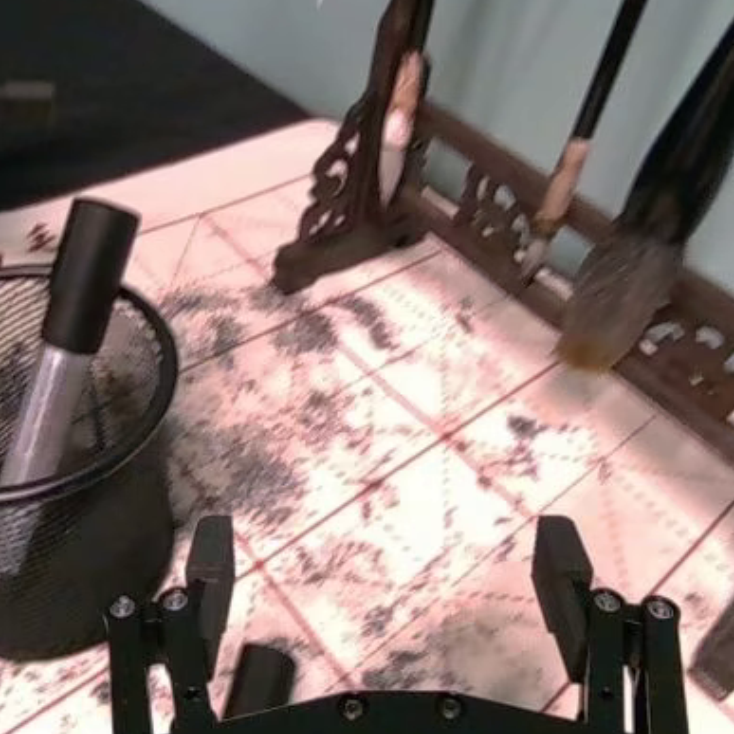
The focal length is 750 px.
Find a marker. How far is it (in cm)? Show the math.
Position in the image: (255, 679)
Opposite edges: (234, 676), (293, 690)
Size in pixels = sqrt((293 - 234)**2 + (690 - 676)**2) = 61 px
Actual size ~ 1.9 cm
Depth = focal length * actual size / size in pixels = 750 * 1.9 / 61 = 23.4 cm
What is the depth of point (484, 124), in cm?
44.3
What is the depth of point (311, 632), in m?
0.257
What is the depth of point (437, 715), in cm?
10.2
